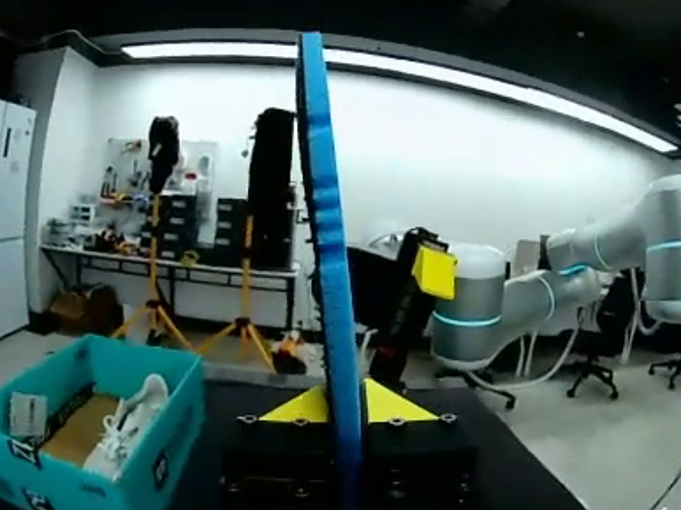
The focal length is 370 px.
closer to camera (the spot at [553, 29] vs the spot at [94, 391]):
The spot at [94, 391].
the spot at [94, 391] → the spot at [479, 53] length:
3.4 m.
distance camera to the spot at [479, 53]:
2.7 m.
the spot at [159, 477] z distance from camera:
0.4 m.
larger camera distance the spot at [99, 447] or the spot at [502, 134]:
The spot at [502, 134].
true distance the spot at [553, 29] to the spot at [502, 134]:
1.3 m.
